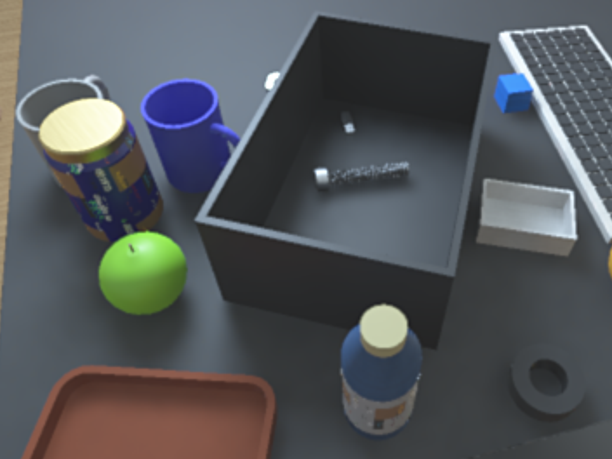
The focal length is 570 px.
Tell me if the bottle seen at [379, 374] is beyond 0.55 metres from the camera. Yes or no?
No
Which is the far one, the jar seen at [101, 167] or the block seen at [513, 93]?
Farther: the block
The surface at [166, 296] closer than the surface at [303, 134]? Yes or no?
Yes
Say the depth of the surface at [383, 159]. Round it.
That's 0.64 metres.
What's the depth of the surface at [564, 139] in this frame? Round it.
Somewhere near 0.62 metres.
Estimate depth: the surface at [190, 169]. Round it.
The camera is 0.60 metres from the surface at [190, 169].
